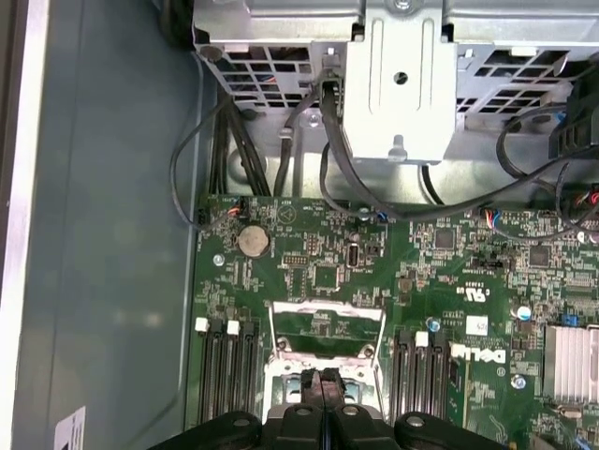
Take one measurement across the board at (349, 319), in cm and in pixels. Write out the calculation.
Actual span ~ 22.5 cm
Edges: (191, 309), (543, 332)
Span in pixels = sqrt((543 - 191)**2 + (332 - 309)**2) = 353 px
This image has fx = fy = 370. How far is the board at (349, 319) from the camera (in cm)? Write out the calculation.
Depth = focal length * actual span / span in pixels = 370 * 22.5 / 353 = 23.6 cm
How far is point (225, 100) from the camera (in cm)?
24.1
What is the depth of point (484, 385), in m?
0.230
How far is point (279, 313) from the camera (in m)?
0.243
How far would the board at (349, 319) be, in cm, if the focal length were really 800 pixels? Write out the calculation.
Depth = focal length * actual span / span in pixels = 800 * 22.5 / 353 = 51.0 cm
